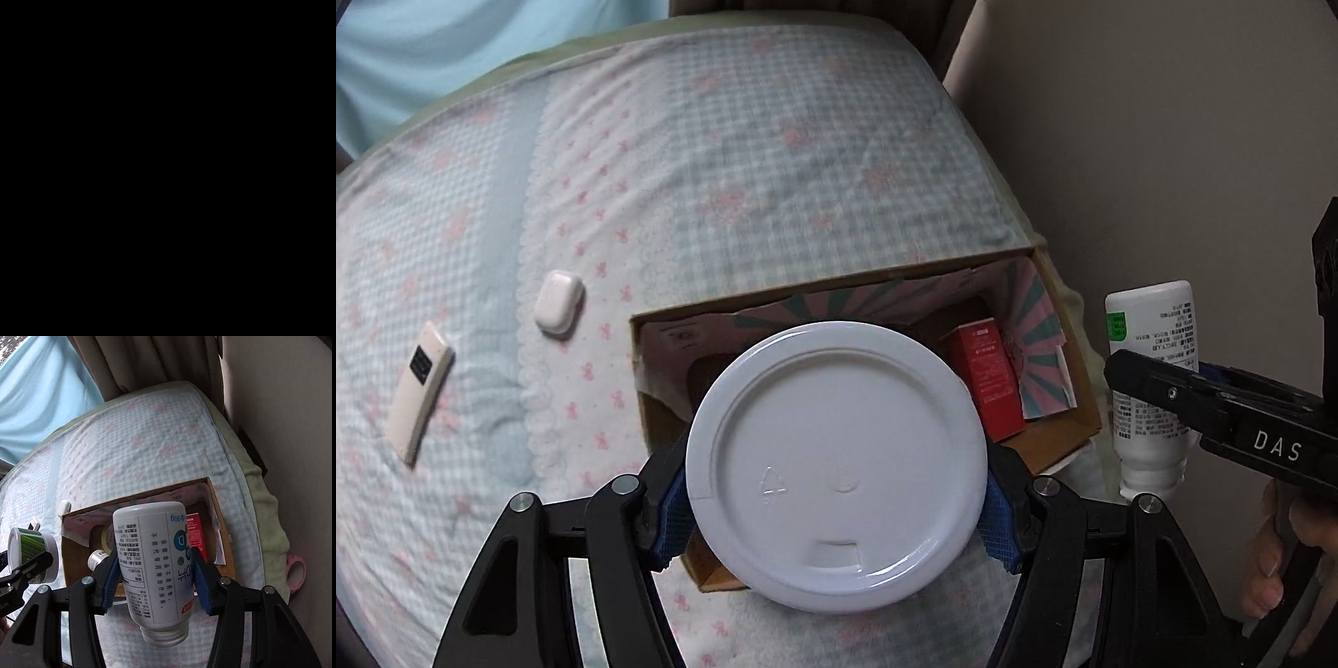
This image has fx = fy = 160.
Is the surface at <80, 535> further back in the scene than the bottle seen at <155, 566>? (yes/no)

Yes

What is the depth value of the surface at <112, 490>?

0.347 m

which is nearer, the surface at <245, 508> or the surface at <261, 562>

The surface at <261, 562>

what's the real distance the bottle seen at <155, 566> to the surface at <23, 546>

0.143 m

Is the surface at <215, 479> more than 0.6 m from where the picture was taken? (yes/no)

No

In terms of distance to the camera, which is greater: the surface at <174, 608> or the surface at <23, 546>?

The surface at <23, 546>

